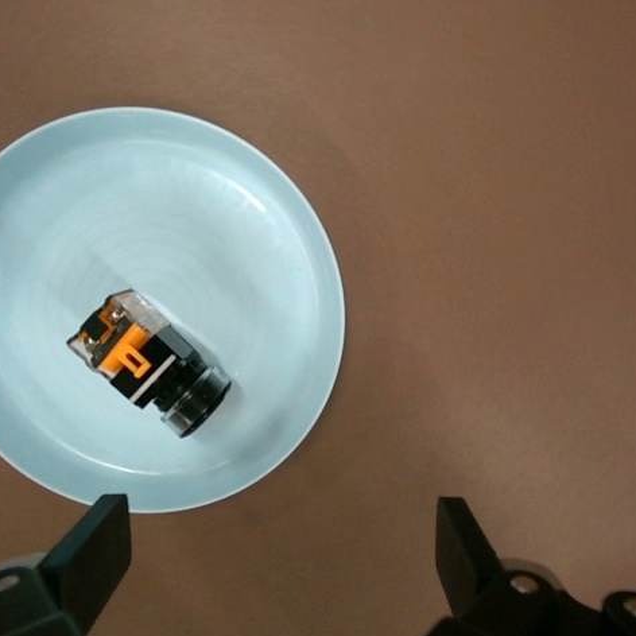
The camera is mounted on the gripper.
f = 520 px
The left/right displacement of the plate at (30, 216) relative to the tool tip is 5 inches to the left.
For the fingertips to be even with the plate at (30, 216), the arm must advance 3 inches.
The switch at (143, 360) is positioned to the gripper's left.
